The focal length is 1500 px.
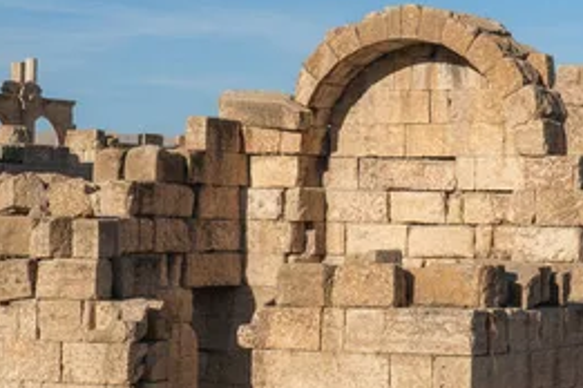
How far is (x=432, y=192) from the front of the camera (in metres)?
15.2

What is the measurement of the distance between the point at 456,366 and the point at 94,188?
4.77m

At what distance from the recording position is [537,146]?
46.6ft

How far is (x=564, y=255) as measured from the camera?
14.0 meters

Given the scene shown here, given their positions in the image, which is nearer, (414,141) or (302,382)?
(302,382)

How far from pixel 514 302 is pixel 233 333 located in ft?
17.2

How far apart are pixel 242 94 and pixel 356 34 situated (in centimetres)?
144

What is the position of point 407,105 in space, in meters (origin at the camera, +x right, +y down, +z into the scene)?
(1.20, -0.91, 15.53)

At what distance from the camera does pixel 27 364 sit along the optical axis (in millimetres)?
12414

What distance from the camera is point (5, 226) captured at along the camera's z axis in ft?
42.6

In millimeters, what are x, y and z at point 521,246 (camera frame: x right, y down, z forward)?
(2199, 504, 14305)

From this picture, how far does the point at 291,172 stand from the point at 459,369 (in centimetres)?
569

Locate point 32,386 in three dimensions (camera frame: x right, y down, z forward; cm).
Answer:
(-208, 156, 1239)

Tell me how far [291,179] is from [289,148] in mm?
326

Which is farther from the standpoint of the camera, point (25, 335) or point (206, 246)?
point (206, 246)

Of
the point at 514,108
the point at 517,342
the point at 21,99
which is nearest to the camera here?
the point at 517,342

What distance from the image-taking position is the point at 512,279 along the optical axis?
11.1 meters

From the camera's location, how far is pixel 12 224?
12957 millimetres

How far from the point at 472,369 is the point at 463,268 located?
819mm

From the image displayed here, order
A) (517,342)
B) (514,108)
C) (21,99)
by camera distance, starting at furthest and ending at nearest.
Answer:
1. (21,99)
2. (514,108)
3. (517,342)

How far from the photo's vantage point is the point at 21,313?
41.0ft

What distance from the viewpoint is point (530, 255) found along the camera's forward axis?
14.2 metres
